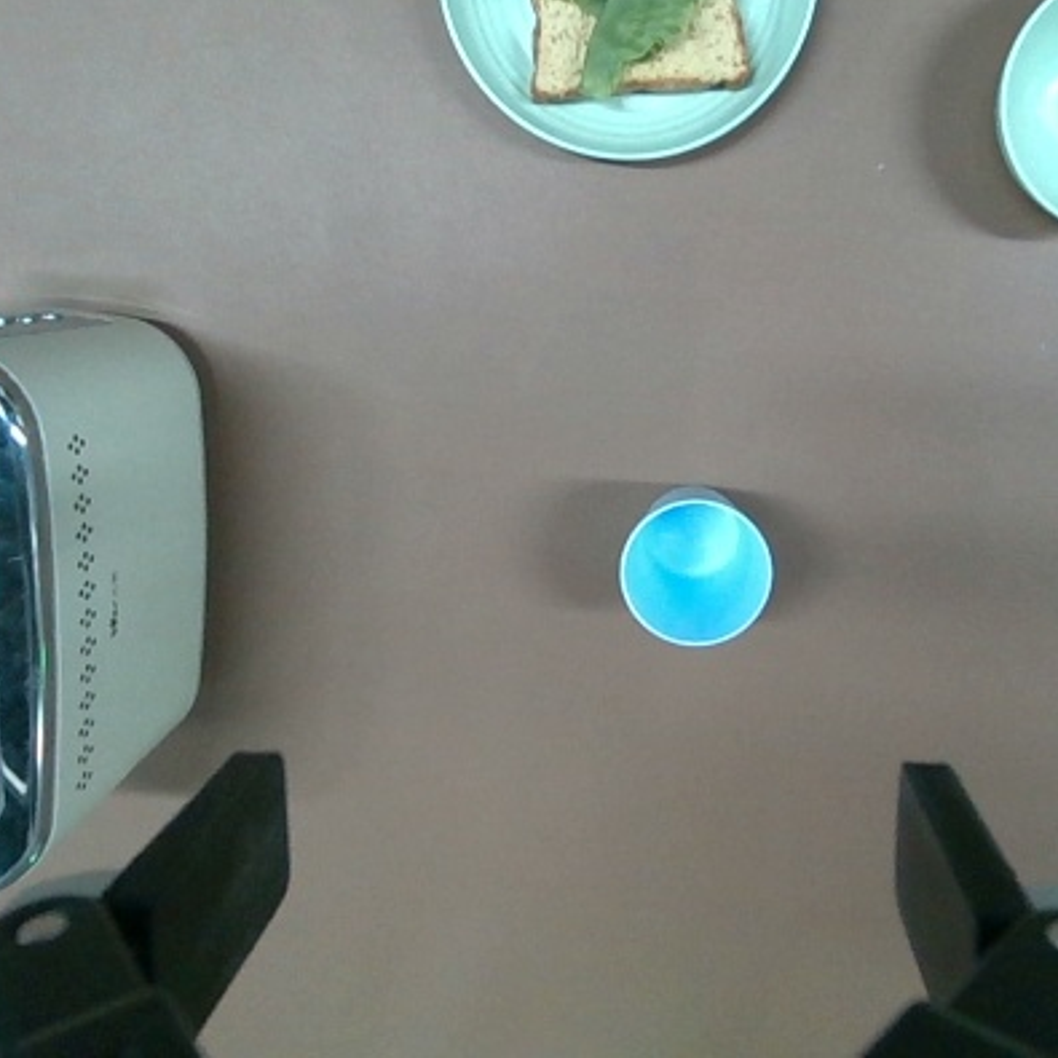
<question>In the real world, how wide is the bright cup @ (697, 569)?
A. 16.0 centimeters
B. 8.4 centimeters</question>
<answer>B</answer>
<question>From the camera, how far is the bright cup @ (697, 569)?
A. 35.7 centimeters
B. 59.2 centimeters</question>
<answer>B</answer>
